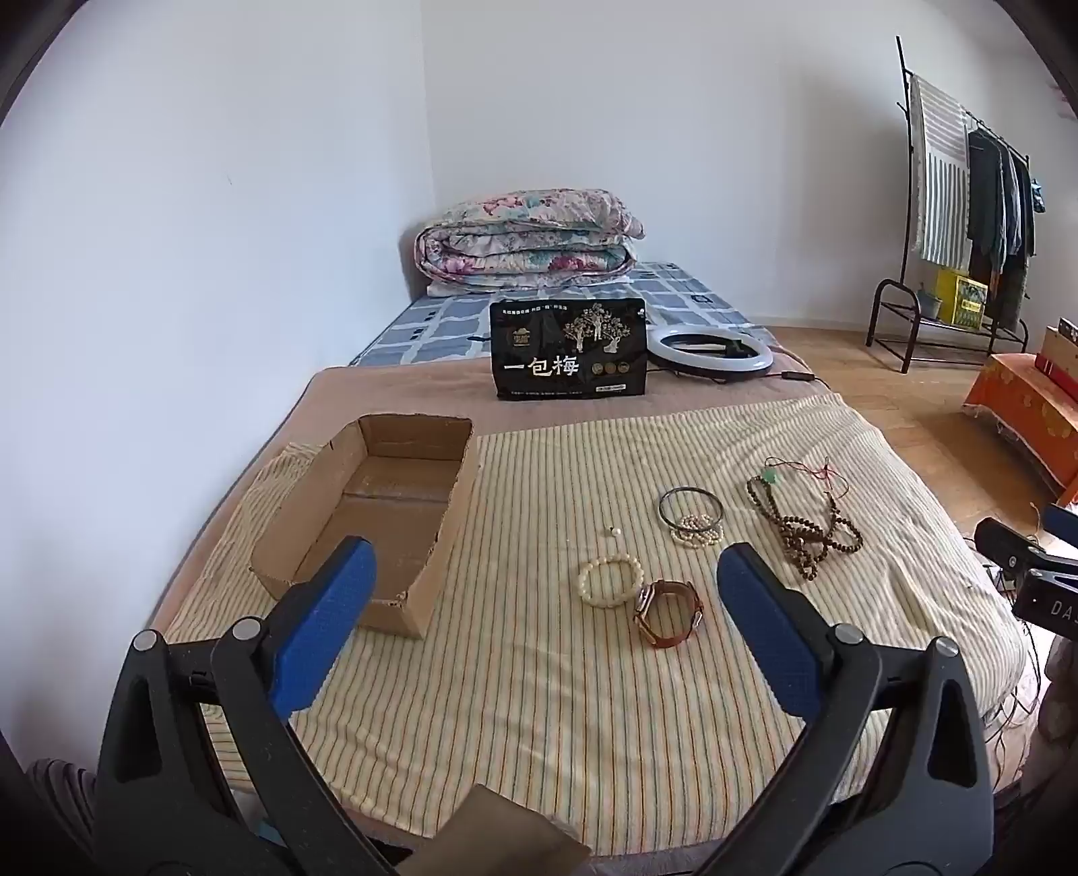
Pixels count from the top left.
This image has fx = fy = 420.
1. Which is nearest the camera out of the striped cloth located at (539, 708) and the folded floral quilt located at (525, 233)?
the striped cloth
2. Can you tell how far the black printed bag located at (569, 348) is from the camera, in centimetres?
The depth is 62 cm.
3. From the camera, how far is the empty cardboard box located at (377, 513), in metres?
About 0.43 m from the camera.
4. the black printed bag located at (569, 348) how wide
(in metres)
Something like 0.15 m.
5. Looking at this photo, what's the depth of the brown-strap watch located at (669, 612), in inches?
Looks like 13 in.
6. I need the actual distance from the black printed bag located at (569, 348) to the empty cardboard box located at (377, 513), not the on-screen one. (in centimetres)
It comes to 36 cm.
